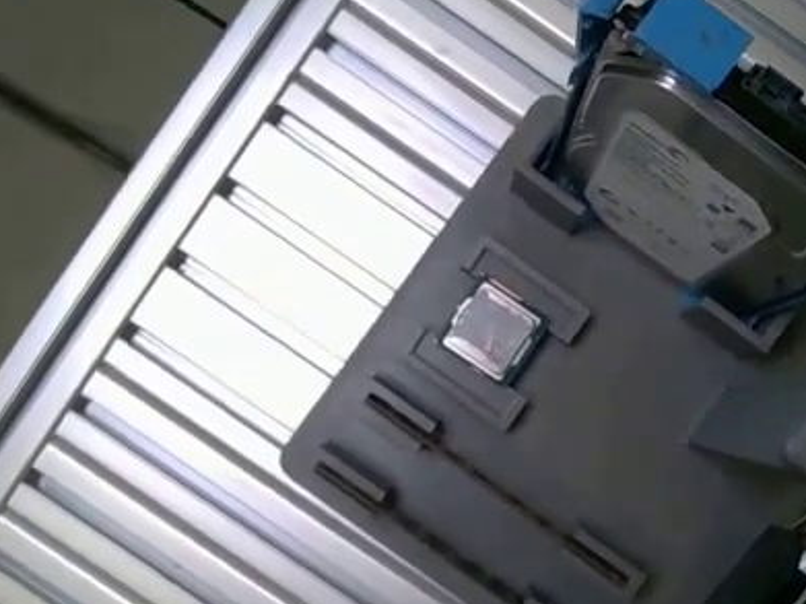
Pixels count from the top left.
1. Jaw opening for the small square silver processor chip? No need to be exact.
about 4 cm
